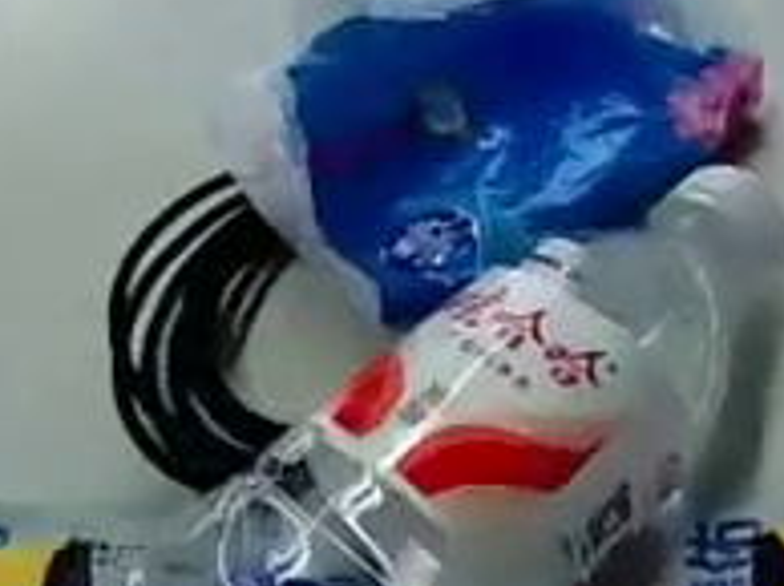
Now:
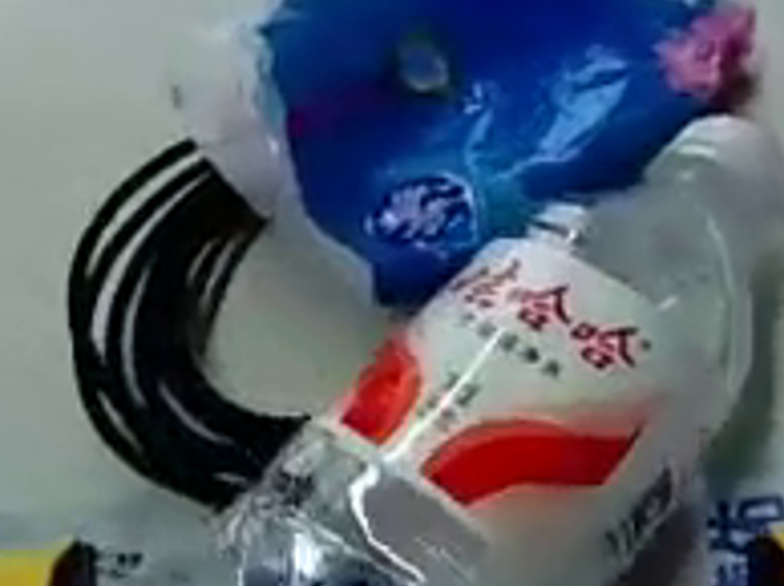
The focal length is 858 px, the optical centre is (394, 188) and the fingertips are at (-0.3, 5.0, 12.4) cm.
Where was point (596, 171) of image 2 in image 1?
[600, 211]
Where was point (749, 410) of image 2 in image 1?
[734, 442]
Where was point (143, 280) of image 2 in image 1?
[179, 302]
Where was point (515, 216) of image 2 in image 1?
[514, 248]
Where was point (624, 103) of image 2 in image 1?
[632, 147]
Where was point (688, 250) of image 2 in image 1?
[678, 290]
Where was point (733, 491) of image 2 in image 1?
[714, 514]
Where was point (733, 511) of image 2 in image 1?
[712, 532]
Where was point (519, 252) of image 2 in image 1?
[509, 279]
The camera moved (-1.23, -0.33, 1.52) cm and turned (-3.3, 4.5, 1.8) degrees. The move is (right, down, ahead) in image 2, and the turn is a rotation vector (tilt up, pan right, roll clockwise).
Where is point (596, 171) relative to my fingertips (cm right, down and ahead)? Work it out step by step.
Same point in image 1: (600, 211)
Lens distortion: small
With the camera's turn undone = (600, 211) rotated by (3.3, -4.5, -1.8) degrees = (530, 156)
Parallax in x = 530 − 596 = -66 px
Pixels from centre = 530 − 394 = 136 px
Depth = (focal length × move right − pixels from centre × move ahead) / parallax = (858 × (-1.23) − 136 × 1.52) / (-66) = (-1055.34 − 206.72) / (-66) = -1262.06 / (-66) = 19.1 cm
Right of the camera = (x − centre x) × depth / focal length = (596 − 394) × 19.1 / 858 = 4.5 cm
Down from the camera = (y − centre y) × depth / focal length = (171 − 188) × 19.1 / 858 = -0.4 cm
From the fingertips = (right, down, depth) − fingertips = (4.5, -0.4, 19.1) − (-0.3, 5.0, 12.4) = (4.8, -5.4, 6.7) cm
If I closed now, would that point be between the fingertips? no
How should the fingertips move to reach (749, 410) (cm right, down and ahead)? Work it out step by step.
Same point in image 1: (734, 442)
Lens distortion: large, but it has little effect on this depth
With the camera's turn undone = (734, 442) rotated by (3.3, -4.5, -1.8) degrees = (661, 374)
Parallax in x = 661 − 749 = -88 px
Pixels from centre = 661 − 394 = 267 px
Depth = (focal length × move right − pixels from centre × move ahead) / parallax = (858 × (-1.23) − 267 × 1.52) / (-88) = (-1055.34 − 405.84) / (-88) = -1461.18 / (-88) = 16.6 cm
Right of the camera ≈ 7.5 cm
Down from the camera ≈ 4.7 cm
From the fingertips = (right, down, depth) − fingertips = (7.5, 4.7, 16.6) − (-0.3, 5.0, 12.4) = (7.8, -0.3, 4.2) cm
If I closed now, would that point be between the fingertips? no
